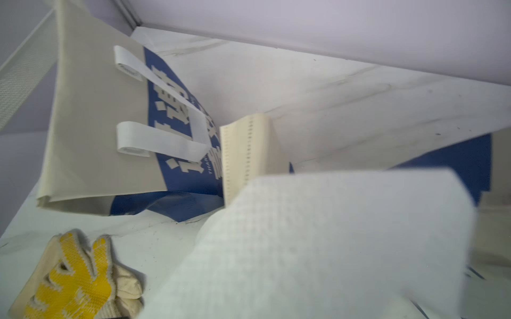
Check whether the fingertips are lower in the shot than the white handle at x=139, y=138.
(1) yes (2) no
(1)
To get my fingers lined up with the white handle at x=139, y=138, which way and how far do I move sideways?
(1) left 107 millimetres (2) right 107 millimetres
(1)
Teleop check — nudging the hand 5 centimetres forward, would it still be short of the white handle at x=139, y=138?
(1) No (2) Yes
(2)
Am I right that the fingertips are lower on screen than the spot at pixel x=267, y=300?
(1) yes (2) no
(2)
